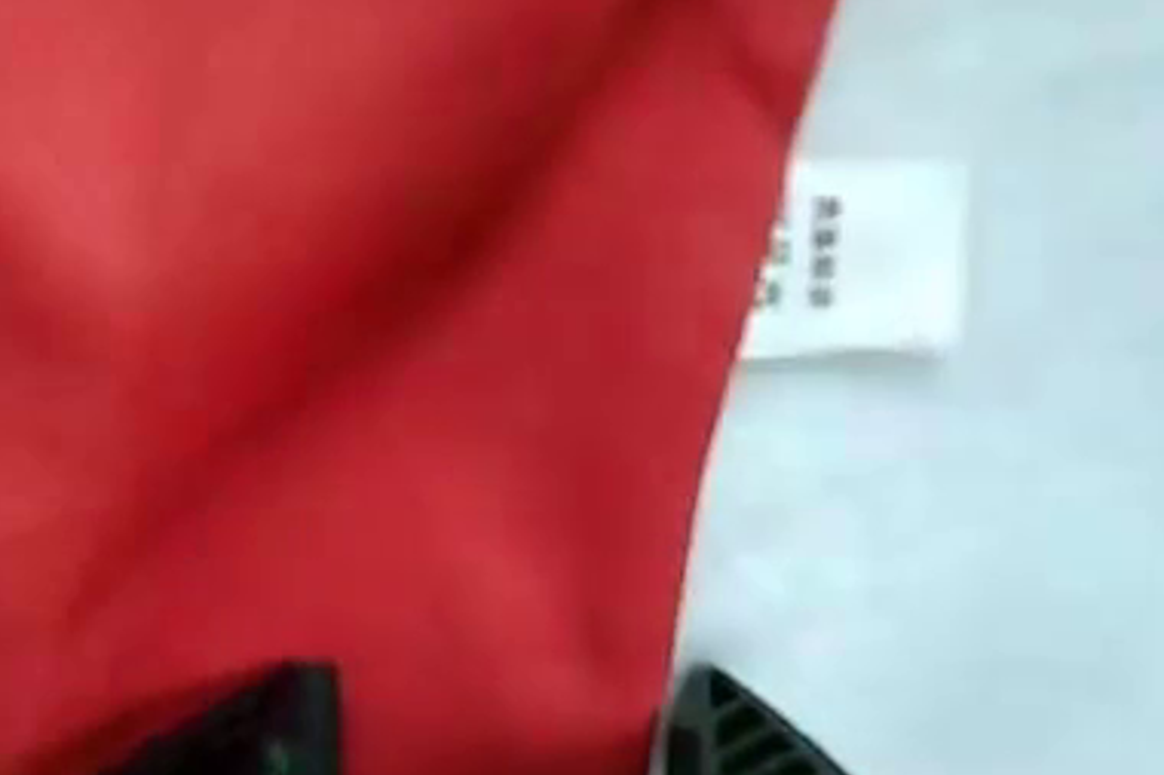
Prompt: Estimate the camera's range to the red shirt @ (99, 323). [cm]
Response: 11.5

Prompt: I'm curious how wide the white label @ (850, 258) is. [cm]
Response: 1.6

